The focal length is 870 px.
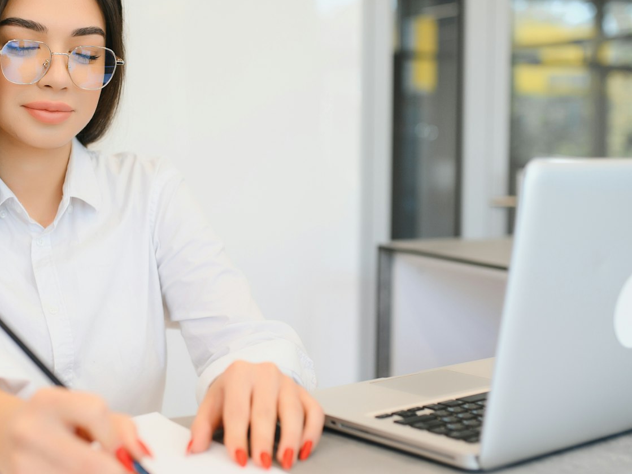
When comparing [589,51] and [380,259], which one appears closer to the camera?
[380,259]

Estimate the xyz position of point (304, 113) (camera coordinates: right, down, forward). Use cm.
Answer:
(-4, -46, 323)

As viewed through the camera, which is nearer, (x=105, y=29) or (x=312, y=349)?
(x=105, y=29)

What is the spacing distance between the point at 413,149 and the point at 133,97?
1.21 meters

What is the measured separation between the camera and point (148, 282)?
1.48 meters

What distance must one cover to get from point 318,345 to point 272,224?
0.51 metres

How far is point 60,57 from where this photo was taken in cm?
127

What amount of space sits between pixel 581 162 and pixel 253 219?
2.45 metres

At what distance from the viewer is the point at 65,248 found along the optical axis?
1404 millimetres

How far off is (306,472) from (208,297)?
25.5 inches

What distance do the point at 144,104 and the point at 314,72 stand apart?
0.67 meters

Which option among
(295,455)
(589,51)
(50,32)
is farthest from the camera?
(589,51)

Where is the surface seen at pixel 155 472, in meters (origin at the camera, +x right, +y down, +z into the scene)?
(-0.15, 0.22, 0.79)

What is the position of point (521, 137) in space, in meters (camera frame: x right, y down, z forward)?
(0.86, -0.42, 3.79)

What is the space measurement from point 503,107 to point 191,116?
1381 millimetres

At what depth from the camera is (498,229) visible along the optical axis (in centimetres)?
377

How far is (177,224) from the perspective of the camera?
4.94ft

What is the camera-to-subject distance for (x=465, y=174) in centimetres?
364

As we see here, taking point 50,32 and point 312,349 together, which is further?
point 312,349

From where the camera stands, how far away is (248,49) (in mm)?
3113

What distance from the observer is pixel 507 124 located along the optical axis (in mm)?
3722

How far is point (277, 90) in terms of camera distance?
3.18 m

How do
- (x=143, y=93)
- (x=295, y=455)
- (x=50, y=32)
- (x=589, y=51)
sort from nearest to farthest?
1. (x=295, y=455)
2. (x=50, y=32)
3. (x=143, y=93)
4. (x=589, y=51)
